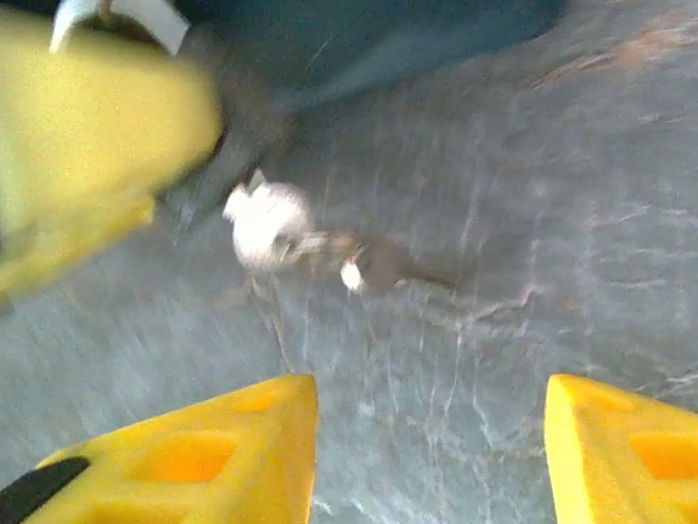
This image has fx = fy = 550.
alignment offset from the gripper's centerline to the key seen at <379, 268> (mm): 17 to the left, 24 down
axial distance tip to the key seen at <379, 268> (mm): 77
